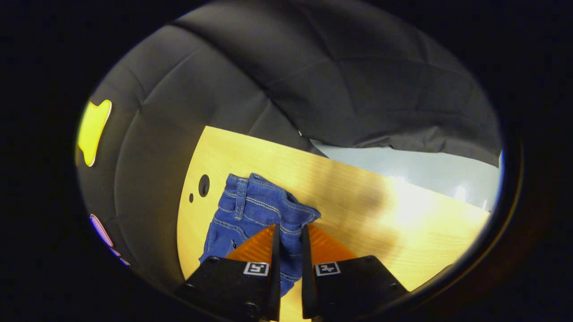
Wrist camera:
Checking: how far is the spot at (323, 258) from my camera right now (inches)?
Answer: It's roughly 2.8 inches from the lens.
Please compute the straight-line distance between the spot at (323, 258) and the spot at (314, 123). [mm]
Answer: My estimate is 550 millimeters.
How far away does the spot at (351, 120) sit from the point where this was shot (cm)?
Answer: It's roughly 47.2 centimeters from the lens.
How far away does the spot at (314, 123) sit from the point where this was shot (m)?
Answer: Approximately 0.551 meters.
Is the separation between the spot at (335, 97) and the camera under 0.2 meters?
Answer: no
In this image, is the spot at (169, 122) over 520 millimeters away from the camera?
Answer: no
